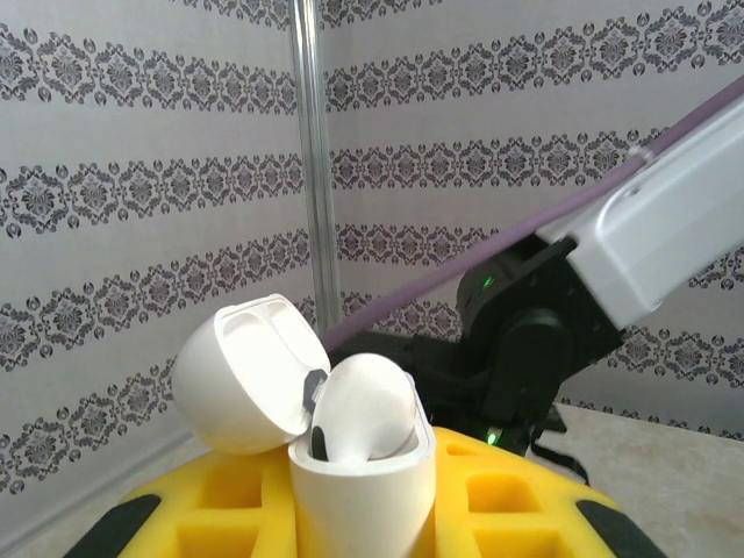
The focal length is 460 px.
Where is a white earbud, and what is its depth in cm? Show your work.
Location: (365, 406)
Opposite edges: (317, 404), (415, 413)
Apparent span = sqrt((415 - 317)**2 + (413 - 404)**2) = 98 px
Real span ~ 1.5 cm
Depth = focal length * real span / apparent span = 460 * 1.5 / 98 = 7.0 cm
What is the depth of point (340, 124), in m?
0.80
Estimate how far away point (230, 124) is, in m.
0.69
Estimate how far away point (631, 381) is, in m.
0.66
